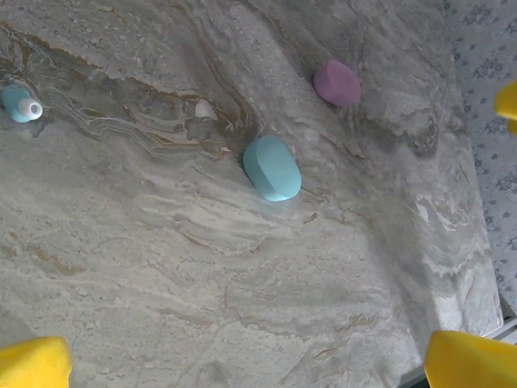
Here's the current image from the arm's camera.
Name the object, the closed pink oval case at (338, 83) or the tiny pale earbud at (205, 110), that is farther from the gripper's fingertips. Answer: the closed pink oval case
Pick the one closer to the gripper's fingertips: the light blue earbud at (20, 103) or the closed blue oval charging case at (273, 167)? Answer: the light blue earbud
